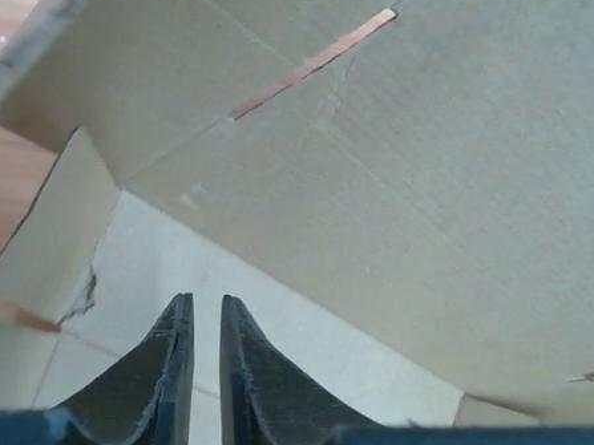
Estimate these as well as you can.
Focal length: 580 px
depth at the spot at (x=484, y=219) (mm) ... 206
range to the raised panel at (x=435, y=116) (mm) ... 168
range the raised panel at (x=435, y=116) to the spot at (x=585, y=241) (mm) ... 78
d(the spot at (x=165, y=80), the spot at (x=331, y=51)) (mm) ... 49
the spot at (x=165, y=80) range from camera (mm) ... 166
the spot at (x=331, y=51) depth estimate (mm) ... 152
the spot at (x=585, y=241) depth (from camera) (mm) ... 207
